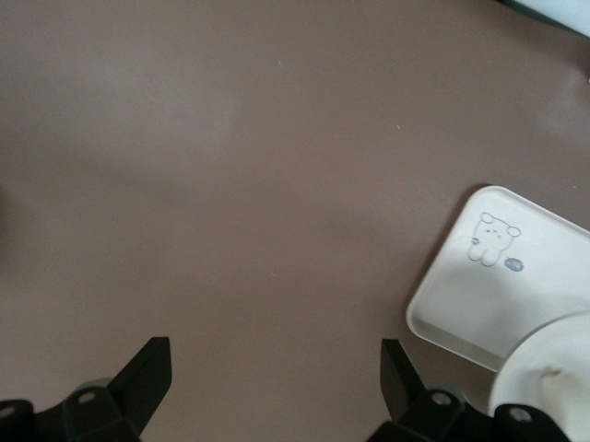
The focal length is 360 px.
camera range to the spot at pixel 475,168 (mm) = 449
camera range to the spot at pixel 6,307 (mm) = 465
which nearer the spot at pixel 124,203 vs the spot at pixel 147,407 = spot at pixel 147,407
